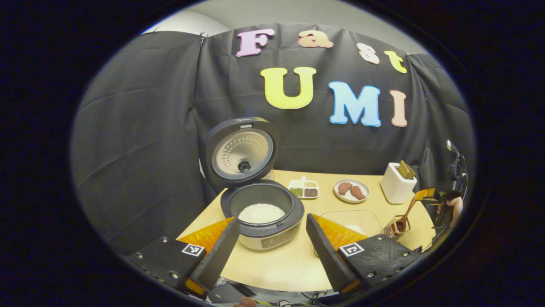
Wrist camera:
From where this photo was taken, how far away is the dark round rice cooker at (x=263, y=213) in cm?
48.1
What's the distance from my viewpoint to the point at (x=316, y=149) in cm?
89.2
How far away from the viewer does the point at (x=301, y=173) sit in cm?
93.2
